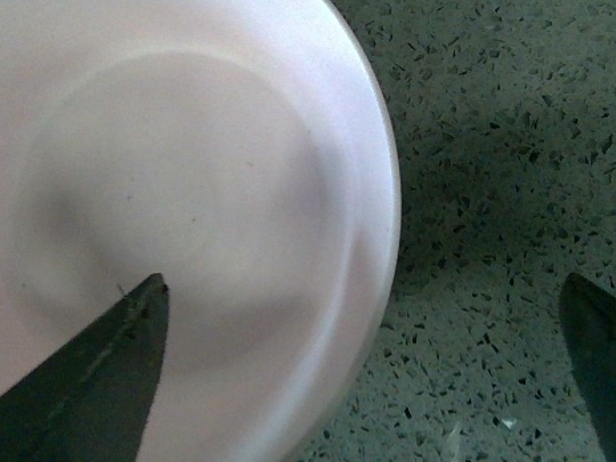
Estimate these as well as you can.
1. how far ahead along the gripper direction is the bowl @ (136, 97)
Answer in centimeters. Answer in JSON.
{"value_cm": 5.6}
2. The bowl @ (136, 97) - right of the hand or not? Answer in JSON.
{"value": false}
